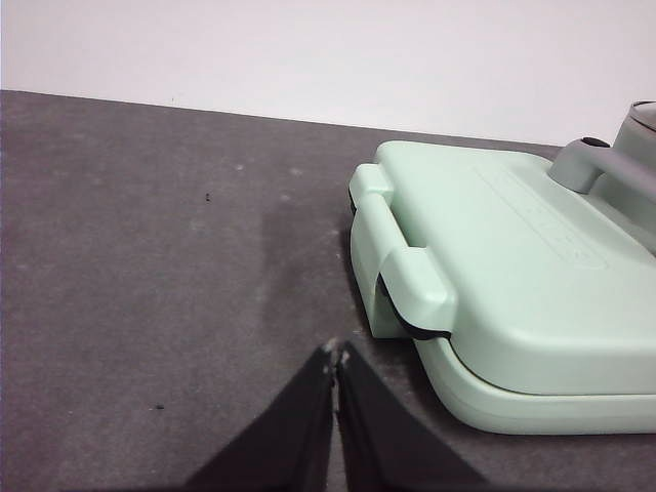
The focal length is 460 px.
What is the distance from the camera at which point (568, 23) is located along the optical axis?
68.8 cm

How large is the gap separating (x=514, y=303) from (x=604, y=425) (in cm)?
8.8

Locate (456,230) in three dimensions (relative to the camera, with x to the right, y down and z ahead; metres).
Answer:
(0.072, -0.010, 0.277)

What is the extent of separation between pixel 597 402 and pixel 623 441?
0.07 m

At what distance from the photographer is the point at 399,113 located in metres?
0.73

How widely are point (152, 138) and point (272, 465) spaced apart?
1.841 feet

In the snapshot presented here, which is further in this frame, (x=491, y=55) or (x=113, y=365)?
(x=491, y=55)

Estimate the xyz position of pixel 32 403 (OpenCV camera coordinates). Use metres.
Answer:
(-0.156, 0.081, 0.239)

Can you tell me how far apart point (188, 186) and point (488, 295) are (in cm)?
34.2

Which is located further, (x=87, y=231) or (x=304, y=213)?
(x=304, y=213)

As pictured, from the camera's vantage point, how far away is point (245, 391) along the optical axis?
0.27 meters

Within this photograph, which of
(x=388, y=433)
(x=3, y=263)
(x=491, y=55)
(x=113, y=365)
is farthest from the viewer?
(x=491, y=55)

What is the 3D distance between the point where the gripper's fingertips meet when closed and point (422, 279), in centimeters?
12.9

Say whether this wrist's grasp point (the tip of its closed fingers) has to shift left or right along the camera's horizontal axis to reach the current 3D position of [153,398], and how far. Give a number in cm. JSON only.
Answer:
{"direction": "left", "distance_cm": 10.0}

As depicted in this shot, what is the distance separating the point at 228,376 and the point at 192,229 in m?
0.17

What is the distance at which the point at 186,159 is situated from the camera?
52.6 centimetres

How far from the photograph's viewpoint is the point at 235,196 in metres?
0.47

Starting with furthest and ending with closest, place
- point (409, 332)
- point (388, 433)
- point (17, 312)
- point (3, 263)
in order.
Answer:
point (3, 263) → point (17, 312) → point (409, 332) → point (388, 433)

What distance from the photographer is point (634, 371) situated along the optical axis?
0.729ft

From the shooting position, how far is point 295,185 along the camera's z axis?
1.681ft

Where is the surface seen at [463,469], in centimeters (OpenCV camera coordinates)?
(1.9, 3.3, 6.9)

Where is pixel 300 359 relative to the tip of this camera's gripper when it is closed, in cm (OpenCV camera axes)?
(-2.3, 4.1, 16.9)

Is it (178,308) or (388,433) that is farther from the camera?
(178,308)

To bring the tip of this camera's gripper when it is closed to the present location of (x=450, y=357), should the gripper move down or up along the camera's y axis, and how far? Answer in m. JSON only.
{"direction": "down", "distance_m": 0.026}

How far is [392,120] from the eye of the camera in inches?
28.78

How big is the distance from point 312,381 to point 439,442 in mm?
30

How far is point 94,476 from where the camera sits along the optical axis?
0.21 m
